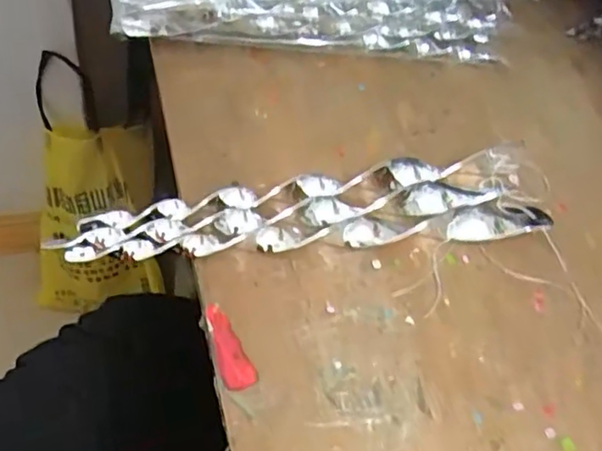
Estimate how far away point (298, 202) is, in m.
0.360
